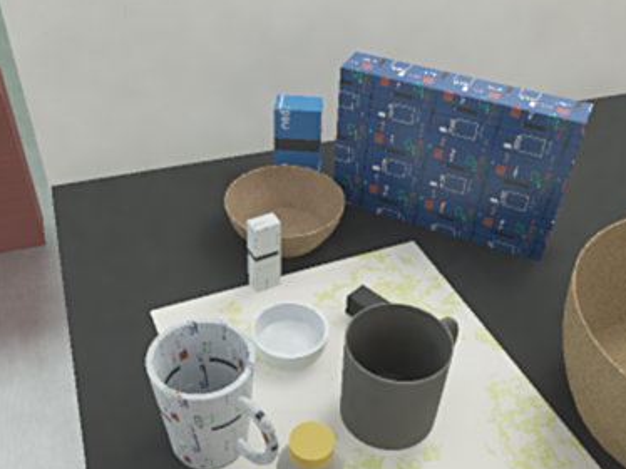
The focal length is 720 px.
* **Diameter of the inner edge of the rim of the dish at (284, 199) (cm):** 12.0
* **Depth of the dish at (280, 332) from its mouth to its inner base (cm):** 2.0
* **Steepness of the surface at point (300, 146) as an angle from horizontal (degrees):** 90
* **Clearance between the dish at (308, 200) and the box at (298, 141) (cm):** 3.0
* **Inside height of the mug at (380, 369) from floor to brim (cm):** 8.3
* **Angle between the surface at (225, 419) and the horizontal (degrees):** 85
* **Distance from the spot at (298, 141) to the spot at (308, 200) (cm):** 6.6
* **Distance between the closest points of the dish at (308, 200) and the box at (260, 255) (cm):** 0.8
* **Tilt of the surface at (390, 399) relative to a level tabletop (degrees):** 89
